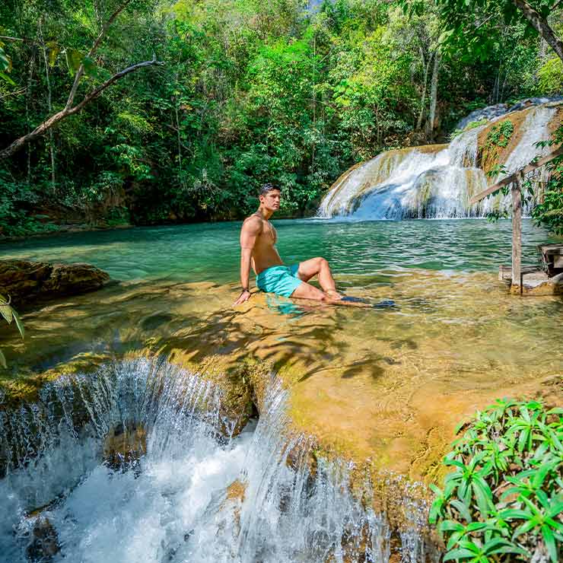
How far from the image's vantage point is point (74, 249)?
11.1 m

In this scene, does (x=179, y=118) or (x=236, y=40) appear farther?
(x=236, y=40)

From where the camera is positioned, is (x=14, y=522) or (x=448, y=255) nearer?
(x=14, y=522)

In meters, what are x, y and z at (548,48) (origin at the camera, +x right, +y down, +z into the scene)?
(17.39, -15.21, 25.02)

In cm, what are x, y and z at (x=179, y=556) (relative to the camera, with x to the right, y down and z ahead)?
(-66, 178, 248)

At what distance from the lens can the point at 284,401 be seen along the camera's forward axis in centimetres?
271

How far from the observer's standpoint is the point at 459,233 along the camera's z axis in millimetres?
11070

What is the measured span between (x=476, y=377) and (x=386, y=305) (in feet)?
6.36

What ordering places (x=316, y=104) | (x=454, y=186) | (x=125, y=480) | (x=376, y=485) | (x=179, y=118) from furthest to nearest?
(x=316, y=104) → (x=179, y=118) → (x=454, y=186) → (x=125, y=480) → (x=376, y=485)

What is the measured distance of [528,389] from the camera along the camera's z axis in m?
2.22

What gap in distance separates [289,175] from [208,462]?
19643 mm

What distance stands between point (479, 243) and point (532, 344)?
6861 mm

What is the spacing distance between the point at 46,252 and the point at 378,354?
10.3 metres

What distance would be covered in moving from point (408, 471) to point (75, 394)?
2.83m

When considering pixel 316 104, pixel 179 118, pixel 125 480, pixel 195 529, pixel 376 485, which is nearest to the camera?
pixel 376 485

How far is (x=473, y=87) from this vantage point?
1136 inches

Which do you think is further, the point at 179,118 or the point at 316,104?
the point at 316,104

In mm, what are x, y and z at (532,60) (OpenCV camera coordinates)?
(16710, -14732, 25562)

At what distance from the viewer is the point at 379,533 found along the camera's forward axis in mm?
1960

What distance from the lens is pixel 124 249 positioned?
435 inches

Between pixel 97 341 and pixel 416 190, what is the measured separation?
1468cm

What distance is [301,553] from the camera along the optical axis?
2.18m

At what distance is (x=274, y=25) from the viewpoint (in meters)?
27.7
